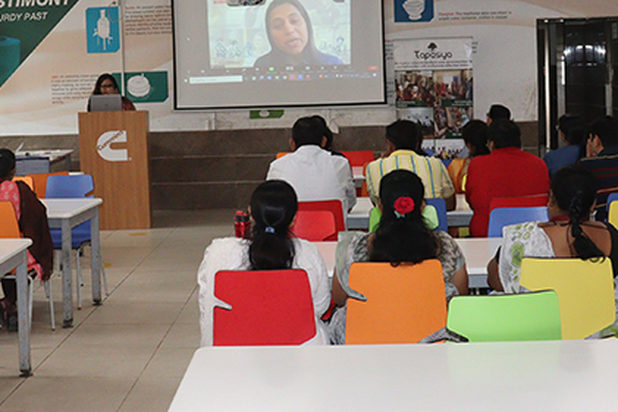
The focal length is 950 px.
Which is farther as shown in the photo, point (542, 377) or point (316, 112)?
point (316, 112)

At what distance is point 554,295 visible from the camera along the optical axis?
3.24 meters

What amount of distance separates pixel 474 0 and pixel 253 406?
31.9 ft

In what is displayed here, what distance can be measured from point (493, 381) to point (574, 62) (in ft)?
32.2

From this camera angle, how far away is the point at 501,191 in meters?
6.10

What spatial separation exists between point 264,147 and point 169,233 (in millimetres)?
2253

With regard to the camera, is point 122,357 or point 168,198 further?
point 168,198

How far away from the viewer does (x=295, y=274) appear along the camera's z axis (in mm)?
3581

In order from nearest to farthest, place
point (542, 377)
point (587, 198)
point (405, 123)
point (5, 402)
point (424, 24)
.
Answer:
point (542, 377), point (587, 198), point (5, 402), point (405, 123), point (424, 24)

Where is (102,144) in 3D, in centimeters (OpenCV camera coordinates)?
(-226, -67, 1020)

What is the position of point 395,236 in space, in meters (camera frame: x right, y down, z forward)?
(0.33, 0.12, 3.71)

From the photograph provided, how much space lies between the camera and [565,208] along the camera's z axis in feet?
13.1

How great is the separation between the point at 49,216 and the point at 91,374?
1307mm

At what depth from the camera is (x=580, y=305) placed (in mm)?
3708

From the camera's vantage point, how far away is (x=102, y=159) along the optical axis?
10220 mm

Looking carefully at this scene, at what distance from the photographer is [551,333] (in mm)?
3250

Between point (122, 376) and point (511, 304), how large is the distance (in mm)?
2751

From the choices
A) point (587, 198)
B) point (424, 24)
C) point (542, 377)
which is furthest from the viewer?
point (424, 24)

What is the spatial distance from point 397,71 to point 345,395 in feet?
30.5

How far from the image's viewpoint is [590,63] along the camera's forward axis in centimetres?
1183

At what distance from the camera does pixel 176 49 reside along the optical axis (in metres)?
11.6

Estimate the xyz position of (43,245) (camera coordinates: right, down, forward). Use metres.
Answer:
(-1.70, 0.25, 5.98)
